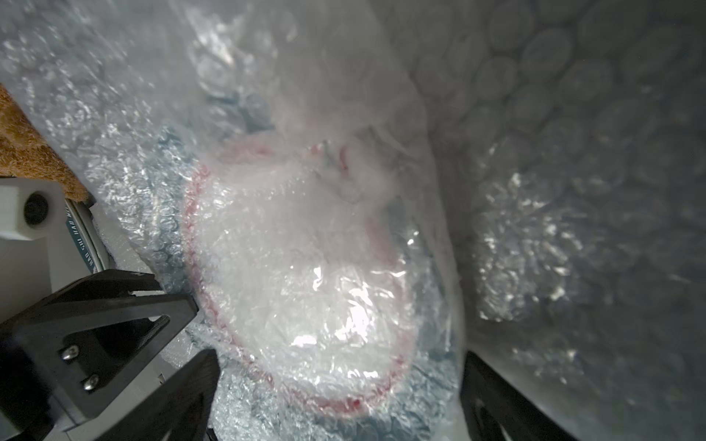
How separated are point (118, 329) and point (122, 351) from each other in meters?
0.014

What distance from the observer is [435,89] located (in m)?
0.080

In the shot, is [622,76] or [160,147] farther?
[160,147]

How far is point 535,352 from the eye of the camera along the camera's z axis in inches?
3.43

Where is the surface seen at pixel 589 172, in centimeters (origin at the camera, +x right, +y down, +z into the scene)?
(6.6, -1.2, 6.5)

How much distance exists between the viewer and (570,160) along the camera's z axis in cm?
6.7

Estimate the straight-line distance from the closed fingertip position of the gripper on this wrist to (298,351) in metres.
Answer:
0.054

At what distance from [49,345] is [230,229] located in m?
0.106

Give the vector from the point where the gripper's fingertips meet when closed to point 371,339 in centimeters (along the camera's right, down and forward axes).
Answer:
(1.2, 0.0, 1.7)

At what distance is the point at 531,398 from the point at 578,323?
0.036 metres

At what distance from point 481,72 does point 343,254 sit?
0.075m

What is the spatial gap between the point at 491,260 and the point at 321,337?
0.085 meters

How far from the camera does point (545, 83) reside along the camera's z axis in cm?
6.5

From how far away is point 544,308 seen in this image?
0.268 feet

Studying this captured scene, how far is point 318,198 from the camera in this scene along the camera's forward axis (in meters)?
0.102

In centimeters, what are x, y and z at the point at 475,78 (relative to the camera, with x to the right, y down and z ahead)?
(3.9, -3.9, 7.3)

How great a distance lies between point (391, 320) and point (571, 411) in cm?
6.6

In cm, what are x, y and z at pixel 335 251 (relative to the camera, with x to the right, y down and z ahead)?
(-0.3, 1.2, 10.7)

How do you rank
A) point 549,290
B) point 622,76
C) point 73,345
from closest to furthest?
1. point 622,76
2. point 549,290
3. point 73,345

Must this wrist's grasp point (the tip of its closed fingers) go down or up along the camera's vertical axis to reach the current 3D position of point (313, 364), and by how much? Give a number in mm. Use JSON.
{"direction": "down", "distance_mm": 22}

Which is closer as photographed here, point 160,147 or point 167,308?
point 160,147

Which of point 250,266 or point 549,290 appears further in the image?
point 250,266

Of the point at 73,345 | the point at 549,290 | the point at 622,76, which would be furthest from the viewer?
the point at 73,345

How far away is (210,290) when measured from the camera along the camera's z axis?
0.526 feet

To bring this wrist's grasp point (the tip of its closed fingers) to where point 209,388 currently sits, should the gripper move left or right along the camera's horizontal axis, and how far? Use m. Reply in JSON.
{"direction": "left", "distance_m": 0.048}

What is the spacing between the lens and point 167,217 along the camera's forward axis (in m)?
0.155

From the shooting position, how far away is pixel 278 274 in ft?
0.418
